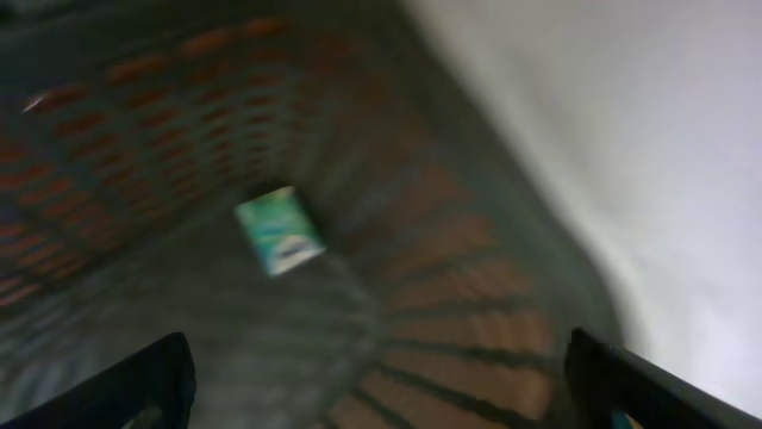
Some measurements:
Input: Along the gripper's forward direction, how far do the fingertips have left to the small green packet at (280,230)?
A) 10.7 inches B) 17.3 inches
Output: A
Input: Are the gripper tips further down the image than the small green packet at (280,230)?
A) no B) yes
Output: B
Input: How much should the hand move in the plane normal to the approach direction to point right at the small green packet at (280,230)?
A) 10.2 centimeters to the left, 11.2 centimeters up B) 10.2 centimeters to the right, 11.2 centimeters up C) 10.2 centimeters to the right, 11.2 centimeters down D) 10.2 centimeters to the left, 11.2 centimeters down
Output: D
